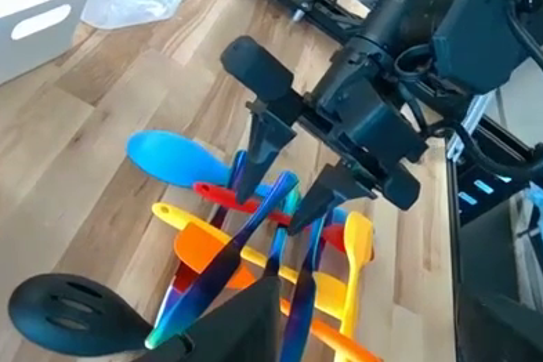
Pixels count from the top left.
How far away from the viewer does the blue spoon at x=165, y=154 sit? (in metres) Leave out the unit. 0.416
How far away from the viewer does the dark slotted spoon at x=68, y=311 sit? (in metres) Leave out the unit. 0.300
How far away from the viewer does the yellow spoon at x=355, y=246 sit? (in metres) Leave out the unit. 0.432
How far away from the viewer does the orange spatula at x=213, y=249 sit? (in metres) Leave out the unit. 0.366
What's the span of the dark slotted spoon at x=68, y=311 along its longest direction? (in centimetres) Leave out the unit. 9.2
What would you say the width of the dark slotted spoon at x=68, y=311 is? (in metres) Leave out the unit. 0.051
